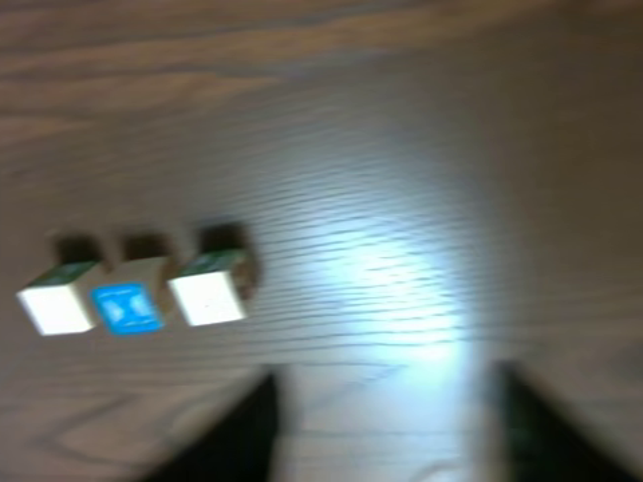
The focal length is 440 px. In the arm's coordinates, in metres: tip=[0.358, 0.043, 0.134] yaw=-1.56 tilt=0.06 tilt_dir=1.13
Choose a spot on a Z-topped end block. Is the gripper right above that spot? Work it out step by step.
Z-topped end block: at (55, 296)
Spot straight below the gripper: (398, 197)
Offset right in the image ≈ -0.187 m
Offset up in the image ≈ -0.054 m
Image right, in the arm's axes = (cos(yaw), sin(yaw)) = (cos(-1.56), sin(-1.56)) = (0.011, -1.000)
Image up, in the arm's axes = (-sin(yaw), cos(yaw)) = (1.000, 0.011)
Move = offset right × image right + offset up × image up = -0.187 × (0.011, -1.000) + (-0.054) × (1.000, 0.011) = (-0.056, 0.186) m
Target = tip + move = (0.358, 0.043) + (-0.056, 0.186) = (0.302, 0.229) m
Length of the move = √((-0.056)² + 0.186²) = 0.194 m
Lined up (within 0.02 m)? 0.194 ≥ 0.02, so no
